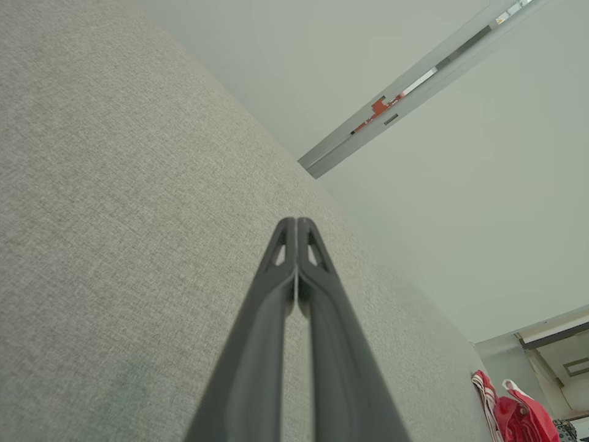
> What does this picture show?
A closed two-fingered gripper points out over a speckled grey surface, with a pale wall or panel beyond it and something red and white at the lower right.
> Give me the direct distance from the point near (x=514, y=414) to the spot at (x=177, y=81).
26.0 inches
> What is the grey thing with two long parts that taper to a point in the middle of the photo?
It is the gripper, with its two fingers closed together.
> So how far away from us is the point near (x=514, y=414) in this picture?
18.1 inches
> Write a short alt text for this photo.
A grey gripper in front of a plain, speckled grey surface.
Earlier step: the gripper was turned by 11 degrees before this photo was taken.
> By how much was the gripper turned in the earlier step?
11 degrees
